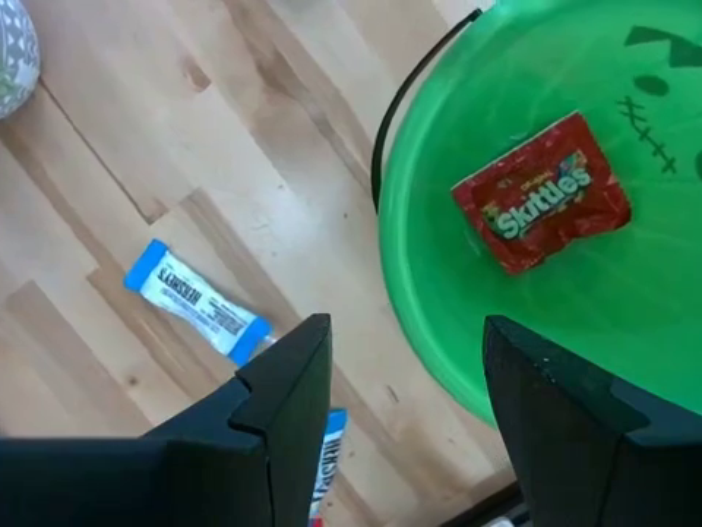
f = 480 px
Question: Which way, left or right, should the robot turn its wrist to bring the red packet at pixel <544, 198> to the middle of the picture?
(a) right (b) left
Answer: (a) right

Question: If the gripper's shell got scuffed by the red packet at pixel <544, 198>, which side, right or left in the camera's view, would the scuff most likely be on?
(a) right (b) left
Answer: (a) right

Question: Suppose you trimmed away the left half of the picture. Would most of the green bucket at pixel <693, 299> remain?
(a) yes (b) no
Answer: (a) yes

